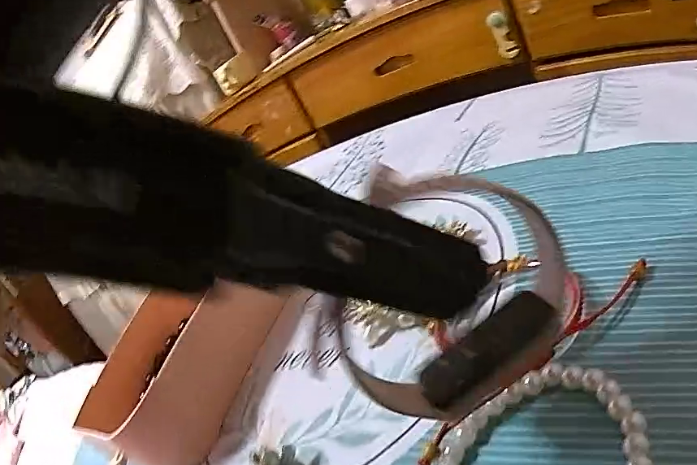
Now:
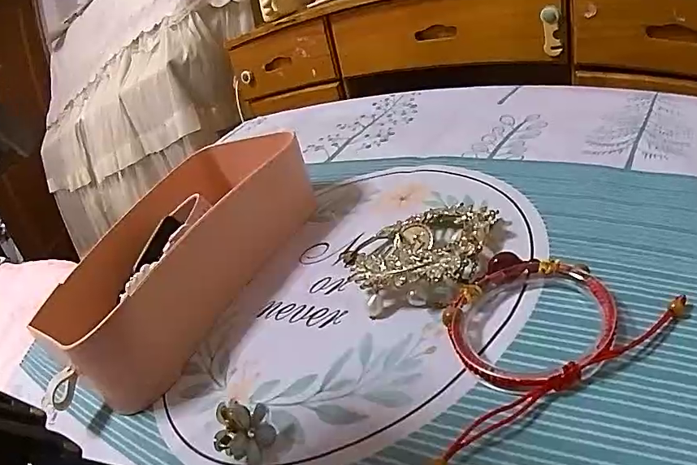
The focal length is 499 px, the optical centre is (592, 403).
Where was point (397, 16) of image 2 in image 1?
[353, 58]
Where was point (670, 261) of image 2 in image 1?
[632, 229]
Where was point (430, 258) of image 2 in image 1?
hidden
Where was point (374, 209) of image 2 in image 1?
hidden
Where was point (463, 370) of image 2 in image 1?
hidden
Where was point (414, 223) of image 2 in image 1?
hidden
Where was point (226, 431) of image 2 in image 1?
out of view
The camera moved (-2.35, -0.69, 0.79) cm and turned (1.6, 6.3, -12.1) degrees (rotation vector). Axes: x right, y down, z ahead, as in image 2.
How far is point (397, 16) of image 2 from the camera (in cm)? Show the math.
Match in image 1: (353, 58)
Lens distortion: too large to triangulate
Depth ~ 64.6 cm
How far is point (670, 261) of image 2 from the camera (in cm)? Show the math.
Match in image 1: (632, 229)
Lens distortion: too large to triangulate
Depth ~ 20.1 cm
